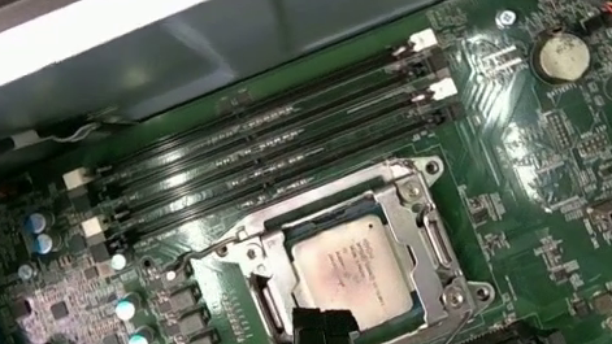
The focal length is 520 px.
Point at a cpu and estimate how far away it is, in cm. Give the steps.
Pixel: (354, 265)
Edges: (328, 230), (370, 328)
Size in the image = √((370 − 328)² + (328 − 230)²) = 107 px
True size ≈ 4.3 cm
Distance from the camera = focal length × true size ÷ size in the image = 520 × 4.3 ÷ 107 = 20.9 cm
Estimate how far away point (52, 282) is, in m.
0.219
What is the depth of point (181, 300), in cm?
20.9
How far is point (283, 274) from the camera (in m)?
0.208
